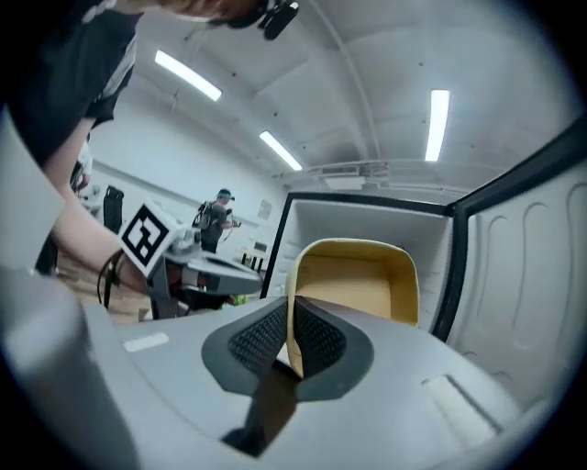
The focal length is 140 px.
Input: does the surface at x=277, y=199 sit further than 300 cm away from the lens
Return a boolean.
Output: true
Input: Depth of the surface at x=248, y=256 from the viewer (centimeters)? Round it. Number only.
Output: 309
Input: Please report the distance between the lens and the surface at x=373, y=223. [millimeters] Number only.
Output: 333
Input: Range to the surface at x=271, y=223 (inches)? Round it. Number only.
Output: 182
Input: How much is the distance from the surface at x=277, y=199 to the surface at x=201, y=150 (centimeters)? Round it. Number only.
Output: 273
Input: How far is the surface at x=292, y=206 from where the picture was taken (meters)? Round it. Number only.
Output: 0.37
